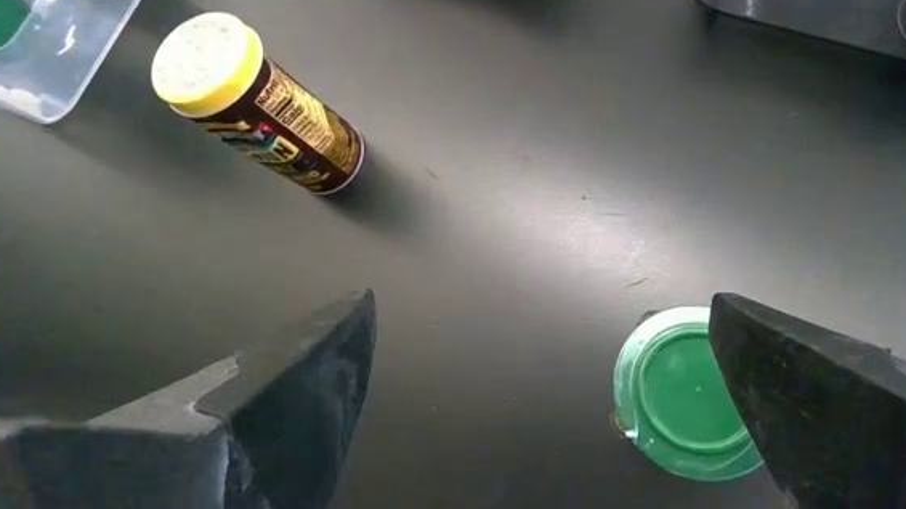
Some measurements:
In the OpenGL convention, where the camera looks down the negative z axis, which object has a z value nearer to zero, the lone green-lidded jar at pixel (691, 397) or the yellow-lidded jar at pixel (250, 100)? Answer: the lone green-lidded jar
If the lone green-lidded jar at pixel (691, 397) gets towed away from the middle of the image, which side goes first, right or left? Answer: right
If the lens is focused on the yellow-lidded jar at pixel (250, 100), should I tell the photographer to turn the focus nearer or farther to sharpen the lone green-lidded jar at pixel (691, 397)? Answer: nearer
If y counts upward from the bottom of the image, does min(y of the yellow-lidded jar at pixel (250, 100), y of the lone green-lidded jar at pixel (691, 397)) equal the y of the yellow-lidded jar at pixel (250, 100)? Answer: no
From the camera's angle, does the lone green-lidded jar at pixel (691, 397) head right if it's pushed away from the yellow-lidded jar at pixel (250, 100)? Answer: yes
